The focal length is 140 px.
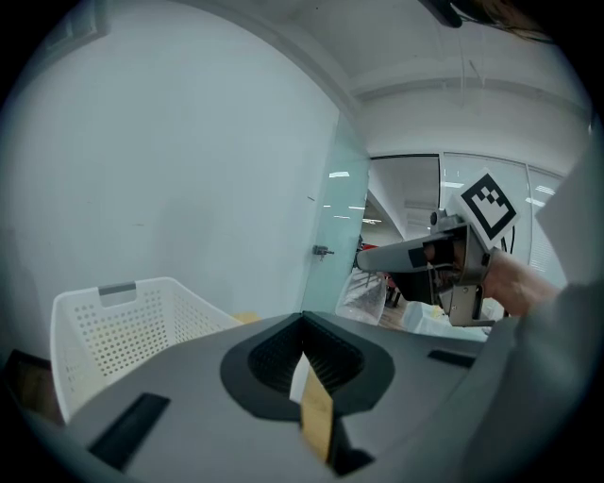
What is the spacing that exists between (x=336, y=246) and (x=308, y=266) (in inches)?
13.46

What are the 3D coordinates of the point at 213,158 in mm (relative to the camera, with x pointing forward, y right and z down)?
(594, -450, -424)

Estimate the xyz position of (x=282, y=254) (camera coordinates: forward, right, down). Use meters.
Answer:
(1.055, -0.149, 0.089)

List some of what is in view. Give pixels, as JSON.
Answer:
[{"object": "basket", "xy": [124, 324]}, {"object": "frosted glass partition", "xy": [335, 226]}]

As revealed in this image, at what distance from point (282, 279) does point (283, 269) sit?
0.292 ft

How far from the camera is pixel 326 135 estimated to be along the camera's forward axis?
111.9 centimetres

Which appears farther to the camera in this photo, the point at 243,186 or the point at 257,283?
the point at 257,283

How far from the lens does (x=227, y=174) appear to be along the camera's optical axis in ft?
2.18

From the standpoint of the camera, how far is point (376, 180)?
2392mm

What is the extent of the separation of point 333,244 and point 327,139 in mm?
1001

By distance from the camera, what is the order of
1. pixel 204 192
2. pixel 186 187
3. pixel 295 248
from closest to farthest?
pixel 186 187, pixel 204 192, pixel 295 248

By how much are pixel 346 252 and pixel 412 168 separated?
171.0cm

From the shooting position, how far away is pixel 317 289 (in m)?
1.27

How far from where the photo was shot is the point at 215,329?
8.94 inches

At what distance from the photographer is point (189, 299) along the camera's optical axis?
24.6cm

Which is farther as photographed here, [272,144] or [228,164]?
[272,144]

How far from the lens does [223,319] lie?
0.22m

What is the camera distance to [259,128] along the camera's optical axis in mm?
708
